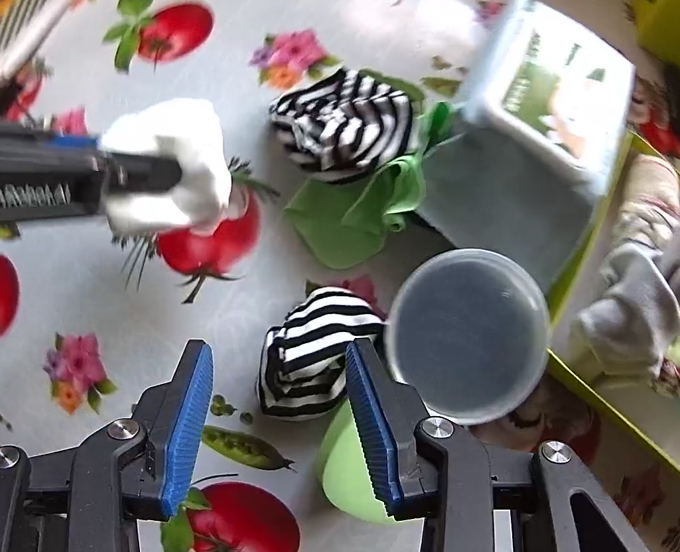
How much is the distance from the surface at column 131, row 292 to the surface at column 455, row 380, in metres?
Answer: About 0.188 metres
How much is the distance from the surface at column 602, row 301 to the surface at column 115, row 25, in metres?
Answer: About 0.403 metres
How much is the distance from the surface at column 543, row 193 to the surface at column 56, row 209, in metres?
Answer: About 0.194 metres
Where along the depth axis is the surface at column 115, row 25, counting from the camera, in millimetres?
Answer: About 263 millimetres
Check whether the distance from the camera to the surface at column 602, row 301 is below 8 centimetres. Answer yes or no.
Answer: No
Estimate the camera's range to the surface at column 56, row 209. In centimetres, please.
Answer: About 9.4 centimetres
